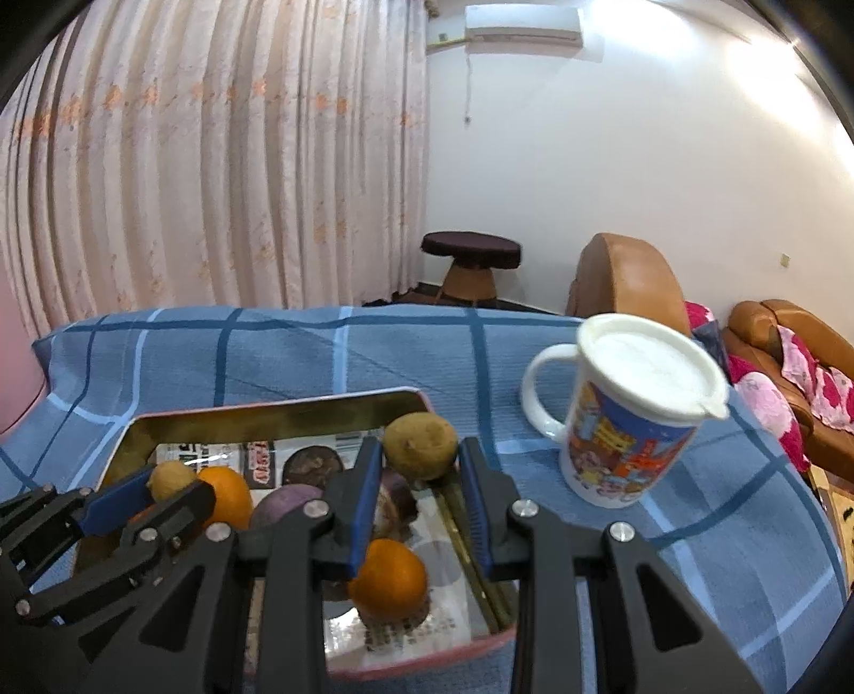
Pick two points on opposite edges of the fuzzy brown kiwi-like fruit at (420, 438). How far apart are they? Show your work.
Actual size ≈ 2.6 cm
Opposite edges: (416, 479), (423, 412)
Size in pixels = √((423 - 416)² + (479 - 412)²) = 67 px
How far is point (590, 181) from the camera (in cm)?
172.2
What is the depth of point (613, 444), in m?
0.15
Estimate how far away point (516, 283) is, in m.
2.34
